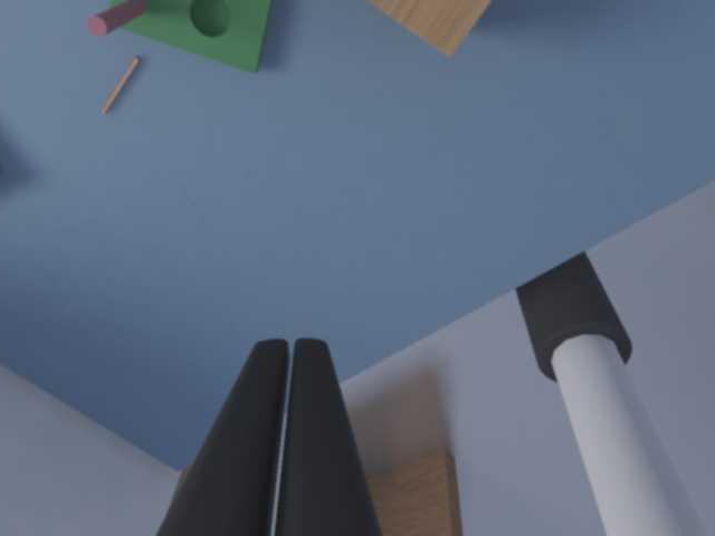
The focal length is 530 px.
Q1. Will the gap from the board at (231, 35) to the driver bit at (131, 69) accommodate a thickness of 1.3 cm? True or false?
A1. true

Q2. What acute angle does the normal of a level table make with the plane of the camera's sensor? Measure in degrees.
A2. 53 degrees

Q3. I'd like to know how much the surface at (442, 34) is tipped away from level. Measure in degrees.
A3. 0 degrees

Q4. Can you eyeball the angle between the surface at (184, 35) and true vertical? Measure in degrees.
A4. 90 degrees

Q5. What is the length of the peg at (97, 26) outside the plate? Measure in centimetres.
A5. 6.7 cm

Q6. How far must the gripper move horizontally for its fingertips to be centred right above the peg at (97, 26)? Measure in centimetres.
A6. 15.8 cm

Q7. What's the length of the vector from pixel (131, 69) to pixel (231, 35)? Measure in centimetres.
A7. 9.0 cm

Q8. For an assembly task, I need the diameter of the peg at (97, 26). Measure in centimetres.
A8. 1.2 cm

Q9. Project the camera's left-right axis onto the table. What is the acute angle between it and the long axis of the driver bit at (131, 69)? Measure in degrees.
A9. 47 degrees

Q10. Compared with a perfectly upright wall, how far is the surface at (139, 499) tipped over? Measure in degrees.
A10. 0 degrees

